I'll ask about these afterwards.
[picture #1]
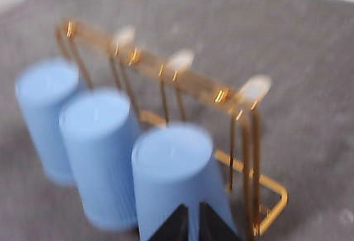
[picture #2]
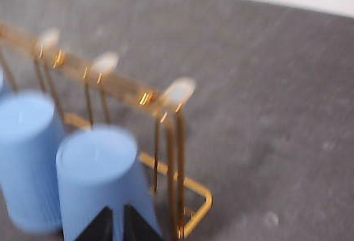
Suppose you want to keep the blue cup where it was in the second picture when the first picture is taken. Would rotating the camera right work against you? no
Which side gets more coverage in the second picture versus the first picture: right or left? right
